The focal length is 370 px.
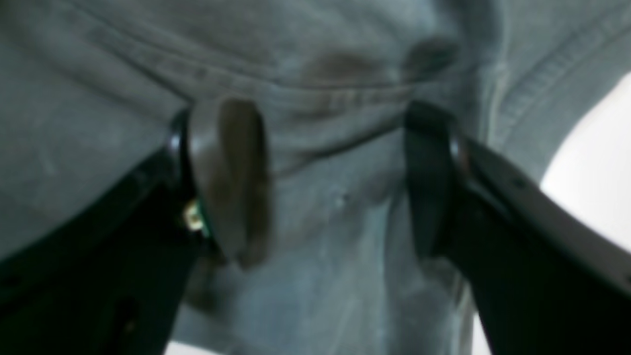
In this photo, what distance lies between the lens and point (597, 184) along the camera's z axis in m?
0.142

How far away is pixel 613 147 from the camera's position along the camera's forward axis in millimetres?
137

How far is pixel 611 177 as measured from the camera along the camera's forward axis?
5.58 inches

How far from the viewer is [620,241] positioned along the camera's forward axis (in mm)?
153
